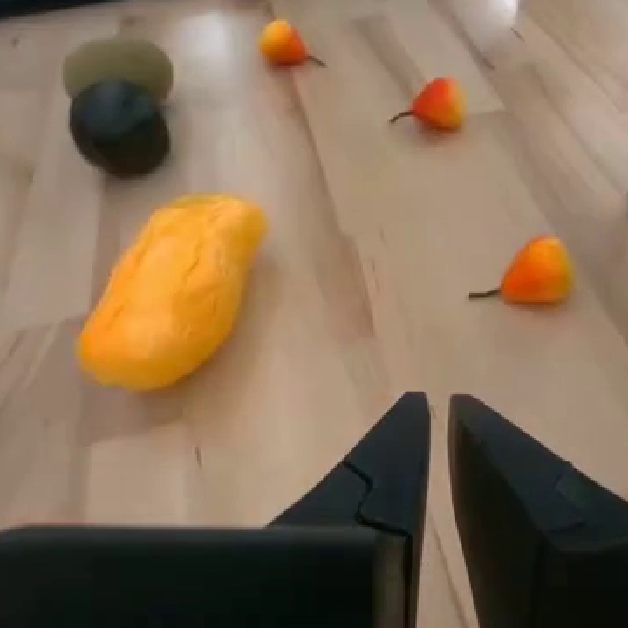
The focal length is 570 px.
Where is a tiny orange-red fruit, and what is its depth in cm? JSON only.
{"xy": [281, 42], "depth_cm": 42.7}
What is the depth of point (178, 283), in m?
0.235
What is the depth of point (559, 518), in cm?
6.1
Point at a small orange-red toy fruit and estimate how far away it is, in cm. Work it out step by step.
Position in the image: (440, 102)
Endpoints: (425, 125), (433, 80)
Span in the image = √((433 − 425)² + (125 − 80)²) = 46 px
True span ≈ 2.8 cm
Distance = focal length × true span ÷ span in the image = 570 × 2.8 ÷ 46 = 34.7 cm
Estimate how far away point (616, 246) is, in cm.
30.2
